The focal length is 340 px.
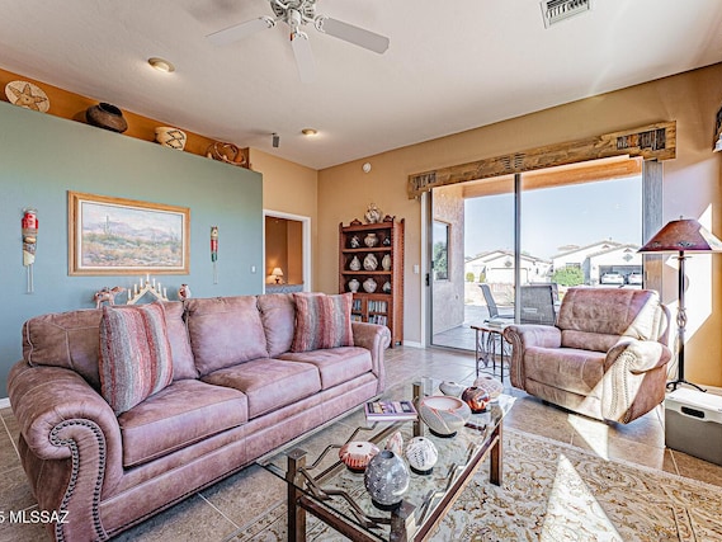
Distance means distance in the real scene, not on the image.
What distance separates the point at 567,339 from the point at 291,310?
100 inches

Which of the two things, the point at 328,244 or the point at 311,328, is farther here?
the point at 328,244

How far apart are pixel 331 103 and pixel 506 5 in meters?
1.98

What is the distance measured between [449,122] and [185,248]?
370 centimetres

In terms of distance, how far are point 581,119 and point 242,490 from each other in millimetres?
4561

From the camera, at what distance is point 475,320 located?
4.89 m

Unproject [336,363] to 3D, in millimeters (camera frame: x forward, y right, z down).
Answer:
(2536, -181, 697)

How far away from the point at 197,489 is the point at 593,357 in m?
2.79

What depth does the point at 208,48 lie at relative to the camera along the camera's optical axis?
2.85 meters

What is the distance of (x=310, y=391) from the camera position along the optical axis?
2287mm

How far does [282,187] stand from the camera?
5.69m

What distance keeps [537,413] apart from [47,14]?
15.7 ft

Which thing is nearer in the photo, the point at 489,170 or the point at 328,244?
the point at 489,170

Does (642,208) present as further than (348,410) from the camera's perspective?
Yes

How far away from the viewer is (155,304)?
2144 mm

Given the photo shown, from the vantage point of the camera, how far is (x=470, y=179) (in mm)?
4469

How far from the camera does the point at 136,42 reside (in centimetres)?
276

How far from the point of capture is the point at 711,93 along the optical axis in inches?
120

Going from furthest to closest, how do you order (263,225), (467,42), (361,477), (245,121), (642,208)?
1. (263,225)
2. (245,121)
3. (642,208)
4. (467,42)
5. (361,477)

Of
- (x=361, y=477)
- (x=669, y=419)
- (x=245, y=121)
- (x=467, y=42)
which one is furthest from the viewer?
(x=245, y=121)

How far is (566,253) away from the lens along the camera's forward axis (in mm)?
3982

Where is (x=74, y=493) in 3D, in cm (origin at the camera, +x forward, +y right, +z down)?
(128, -109, 84)

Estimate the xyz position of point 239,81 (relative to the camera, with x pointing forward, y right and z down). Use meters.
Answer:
(3.35, -1.21, -1.87)
